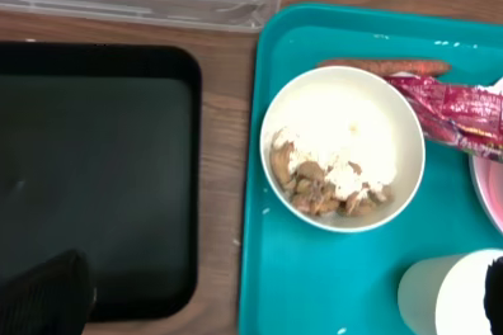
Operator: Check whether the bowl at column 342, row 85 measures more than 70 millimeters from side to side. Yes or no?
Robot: Yes.
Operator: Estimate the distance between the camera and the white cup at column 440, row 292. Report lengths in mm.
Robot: 237
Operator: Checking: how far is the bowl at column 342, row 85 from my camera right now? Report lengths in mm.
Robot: 315
